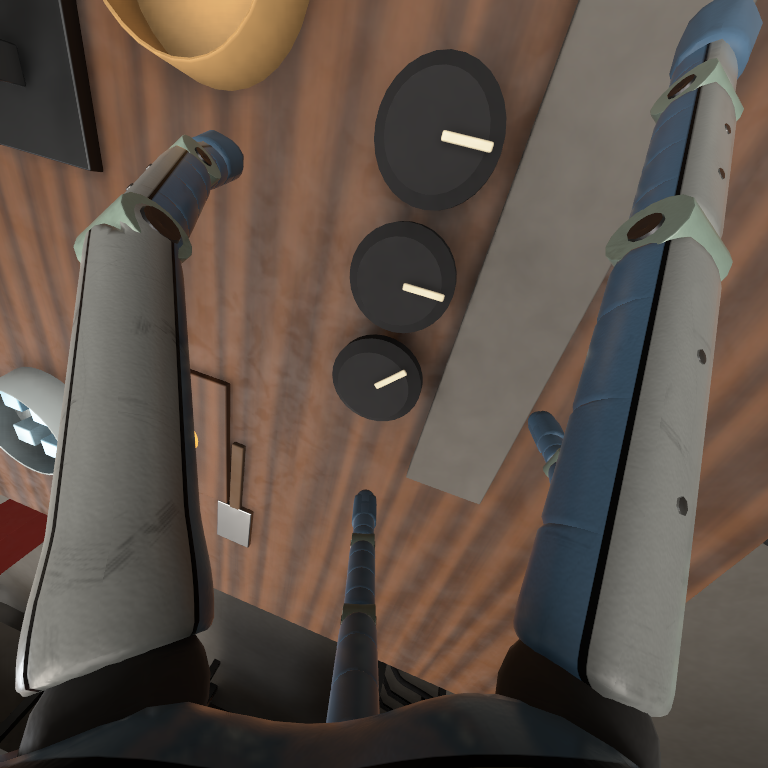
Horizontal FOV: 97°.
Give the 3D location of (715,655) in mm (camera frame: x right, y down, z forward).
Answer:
(1513, 1239, 1552)

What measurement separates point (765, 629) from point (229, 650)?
11.602ft

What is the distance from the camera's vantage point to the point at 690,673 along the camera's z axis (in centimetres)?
164.3

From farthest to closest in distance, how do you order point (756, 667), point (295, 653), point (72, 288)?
1. point (295, 653)
2. point (756, 667)
3. point (72, 288)

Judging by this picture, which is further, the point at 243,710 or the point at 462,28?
the point at 243,710

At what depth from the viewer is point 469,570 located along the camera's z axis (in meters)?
0.472

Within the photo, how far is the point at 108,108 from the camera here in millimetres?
318

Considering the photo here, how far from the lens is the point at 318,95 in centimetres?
27.1

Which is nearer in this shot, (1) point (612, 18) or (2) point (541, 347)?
(1) point (612, 18)

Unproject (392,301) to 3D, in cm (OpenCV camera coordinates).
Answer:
(0.7, -6.8, 28.2)

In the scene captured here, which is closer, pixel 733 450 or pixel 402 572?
pixel 733 450

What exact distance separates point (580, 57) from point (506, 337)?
18.4 cm

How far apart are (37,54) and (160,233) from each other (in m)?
0.439

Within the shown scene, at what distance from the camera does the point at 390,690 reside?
2.470m

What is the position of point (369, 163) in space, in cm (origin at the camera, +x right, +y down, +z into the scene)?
(-1.2, -18.4, 28.3)

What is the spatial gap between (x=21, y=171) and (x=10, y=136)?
0.138 feet

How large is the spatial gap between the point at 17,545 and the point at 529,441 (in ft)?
9.042

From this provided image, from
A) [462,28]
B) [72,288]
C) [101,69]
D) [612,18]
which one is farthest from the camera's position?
[72,288]

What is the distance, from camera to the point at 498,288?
28.2 centimetres

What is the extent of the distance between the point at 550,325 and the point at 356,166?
0.692 ft

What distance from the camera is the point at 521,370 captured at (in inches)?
12.11

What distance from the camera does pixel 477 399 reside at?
33.1 cm

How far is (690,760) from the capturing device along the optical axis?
76.89 inches
